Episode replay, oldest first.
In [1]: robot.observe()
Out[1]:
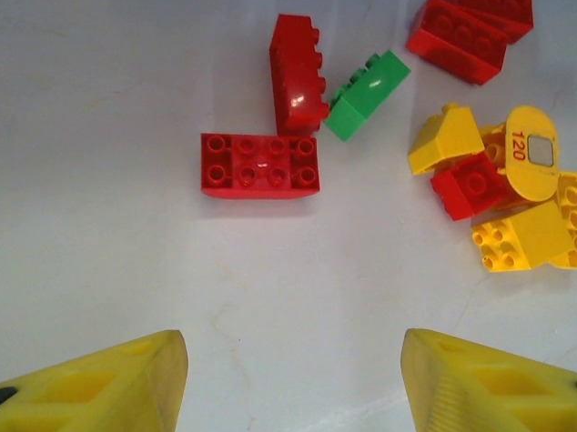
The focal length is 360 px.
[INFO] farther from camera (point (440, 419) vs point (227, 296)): point (227, 296)
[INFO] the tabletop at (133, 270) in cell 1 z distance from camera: 18.3 centimetres
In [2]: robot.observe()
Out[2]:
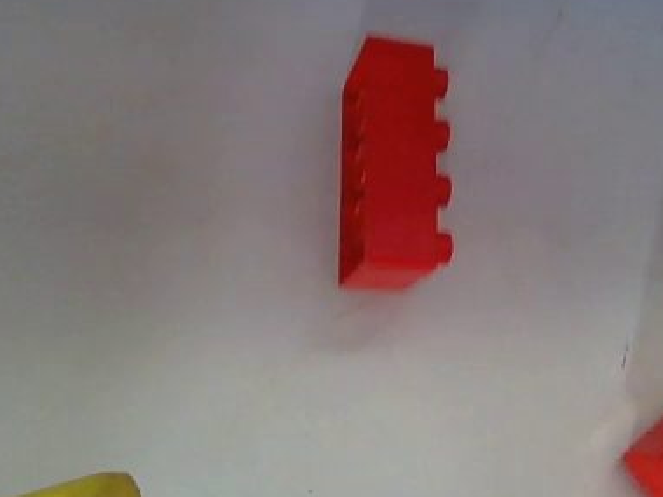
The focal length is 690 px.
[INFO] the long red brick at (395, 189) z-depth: 17.2 centimetres
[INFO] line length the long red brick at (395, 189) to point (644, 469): 10.9 centimetres
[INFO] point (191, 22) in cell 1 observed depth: 21.9 centimetres
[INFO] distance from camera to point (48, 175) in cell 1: 18.3 centimetres
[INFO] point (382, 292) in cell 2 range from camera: 19.7 centimetres
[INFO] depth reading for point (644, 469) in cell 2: 18.7 centimetres
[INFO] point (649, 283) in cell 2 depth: 21.5 centimetres
